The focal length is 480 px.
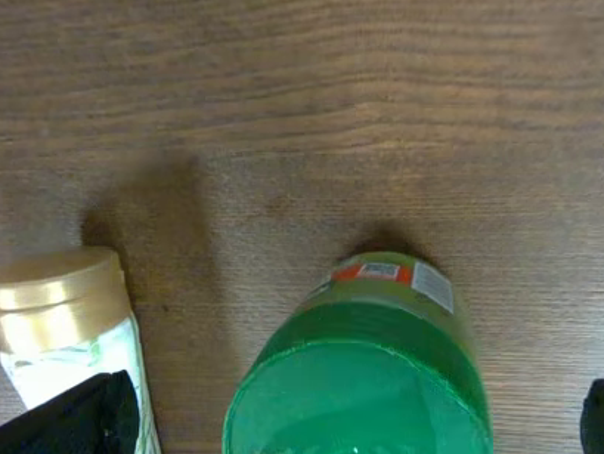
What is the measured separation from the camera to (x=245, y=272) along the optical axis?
0.667 ft

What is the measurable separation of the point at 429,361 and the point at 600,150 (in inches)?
4.22

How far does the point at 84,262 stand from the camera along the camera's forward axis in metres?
0.19

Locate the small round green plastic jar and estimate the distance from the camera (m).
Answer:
(359, 407), 0.110 m

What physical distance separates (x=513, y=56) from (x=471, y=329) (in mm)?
99

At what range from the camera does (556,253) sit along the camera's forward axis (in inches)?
6.63

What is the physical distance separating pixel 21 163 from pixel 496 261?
206 mm

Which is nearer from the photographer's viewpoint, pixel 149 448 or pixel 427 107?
pixel 427 107

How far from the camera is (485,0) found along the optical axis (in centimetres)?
16.0

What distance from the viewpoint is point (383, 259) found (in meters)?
0.17

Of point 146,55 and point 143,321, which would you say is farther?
point 143,321

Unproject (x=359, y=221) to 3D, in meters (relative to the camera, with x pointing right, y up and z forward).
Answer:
(0.023, 0.002, 0.186)

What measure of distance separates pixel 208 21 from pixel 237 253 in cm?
9.1

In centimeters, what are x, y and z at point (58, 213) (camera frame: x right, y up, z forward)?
(-10.7, 0.6, 22.2)

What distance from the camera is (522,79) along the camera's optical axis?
0.527ft

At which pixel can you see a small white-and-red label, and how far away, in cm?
(387, 272), 15.3 cm

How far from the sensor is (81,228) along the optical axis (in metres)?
0.22

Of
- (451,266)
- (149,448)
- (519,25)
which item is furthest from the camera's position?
(149,448)

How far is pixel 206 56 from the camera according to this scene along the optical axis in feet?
0.62
